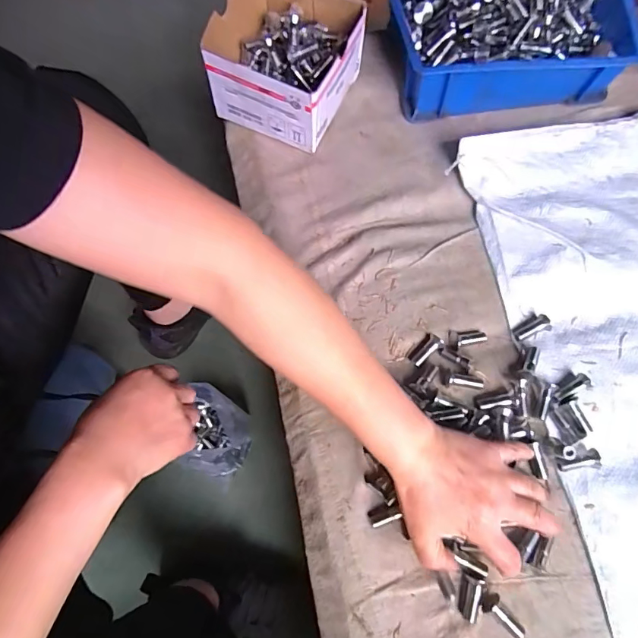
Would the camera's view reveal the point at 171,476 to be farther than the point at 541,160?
Yes

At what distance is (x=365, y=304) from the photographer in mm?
468

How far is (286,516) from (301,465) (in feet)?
0.999

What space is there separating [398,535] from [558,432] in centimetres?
17.9

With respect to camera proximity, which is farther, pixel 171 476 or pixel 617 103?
pixel 171 476

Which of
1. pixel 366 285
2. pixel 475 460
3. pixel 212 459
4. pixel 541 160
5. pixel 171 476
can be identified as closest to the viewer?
pixel 475 460

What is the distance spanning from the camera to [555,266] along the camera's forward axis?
47.4 centimetres

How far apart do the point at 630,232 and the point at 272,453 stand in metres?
0.571

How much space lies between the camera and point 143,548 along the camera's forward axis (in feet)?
2.154

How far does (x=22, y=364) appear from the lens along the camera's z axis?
1.438 ft

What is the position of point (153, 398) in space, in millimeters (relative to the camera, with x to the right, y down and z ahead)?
(-129, 63, 354)

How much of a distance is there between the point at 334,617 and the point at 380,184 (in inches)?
17.30

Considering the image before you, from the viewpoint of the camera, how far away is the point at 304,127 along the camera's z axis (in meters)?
0.509

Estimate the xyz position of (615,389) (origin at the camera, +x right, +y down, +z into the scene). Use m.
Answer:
(0.288, 0.069, 0.423)

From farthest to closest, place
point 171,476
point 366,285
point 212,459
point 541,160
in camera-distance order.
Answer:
point 171,476
point 212,459
point 541,160
point 366,285

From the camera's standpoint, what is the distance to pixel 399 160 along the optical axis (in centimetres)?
53.8

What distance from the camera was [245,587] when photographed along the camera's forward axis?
55.4 centimetres

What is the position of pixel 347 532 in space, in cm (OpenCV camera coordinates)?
(2.6, 18.9, 38.2)

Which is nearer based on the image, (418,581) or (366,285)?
(418,581)

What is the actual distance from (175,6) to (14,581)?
1384 millimetres

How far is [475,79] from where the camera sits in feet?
1.680

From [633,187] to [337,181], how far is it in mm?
341

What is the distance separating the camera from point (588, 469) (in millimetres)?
396
